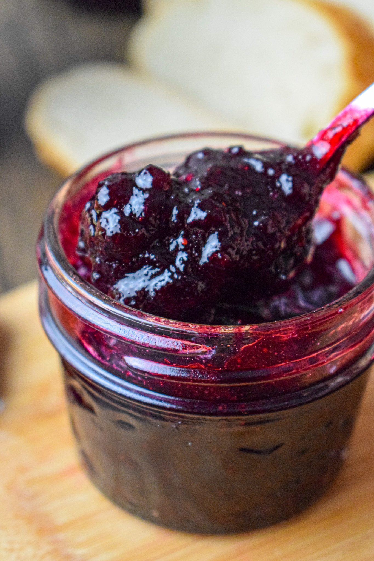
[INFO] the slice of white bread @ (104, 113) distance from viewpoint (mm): 269
